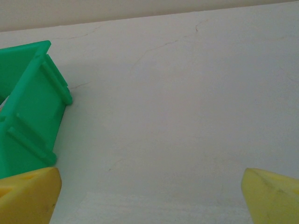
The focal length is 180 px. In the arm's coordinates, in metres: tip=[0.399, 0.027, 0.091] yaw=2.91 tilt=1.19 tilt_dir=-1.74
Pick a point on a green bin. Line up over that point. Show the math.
Green bin: pixel (28, 121)
Spot straight below the gripper: (164, 213)
Offset right in the image ≈ -0.116 m
Offset up in the image ≈ 0.065 m
Image right, in the arm's axes = (cos(yaw), sin(yaw)) = (cos(2.91), sin(2.91)) = (-0.973, 0.230)
Image up, in the arm's axes = (-sin(yaw), cos(yaw)) = (-0.230, -0.973)
Move = offset right × image right + offset up × image up = -0.116 × (-0.973, 0.230) + 0.065 × (-0.230, -0.973) = (0.098, -0.090) m
Goal = tip + move = (0.399, 0.027) + (0.098, -0.090) = (0.497, -0.063) m
Length of the move = √(0.098² + (-0.090)²) = 0.133 m
Lined up before the move (within 0.02 m)? 0.133 ≥ 0.02, so no
